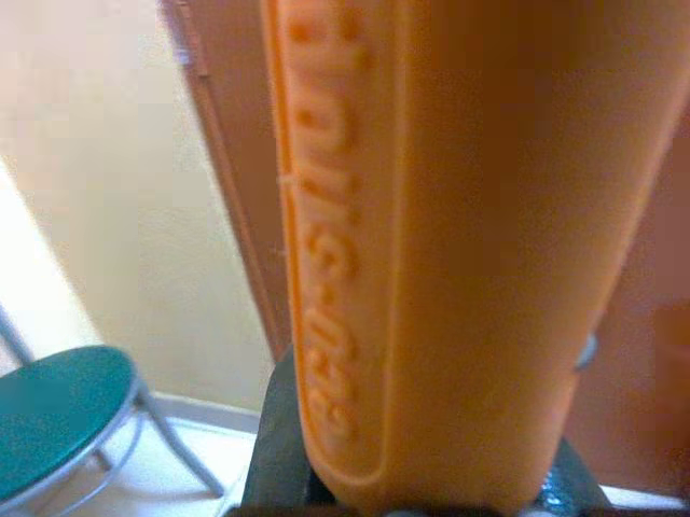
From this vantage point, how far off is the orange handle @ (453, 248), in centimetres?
About 4.7 centimetres from the camera.
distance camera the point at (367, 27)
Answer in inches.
It's 1.6 inches away.
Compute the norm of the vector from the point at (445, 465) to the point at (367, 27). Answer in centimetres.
About 5.6 centimetres, straight-line.
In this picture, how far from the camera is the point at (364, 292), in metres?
I'd say 0.054 metres.
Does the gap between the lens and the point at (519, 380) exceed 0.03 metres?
Yep
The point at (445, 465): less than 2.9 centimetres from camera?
Nope
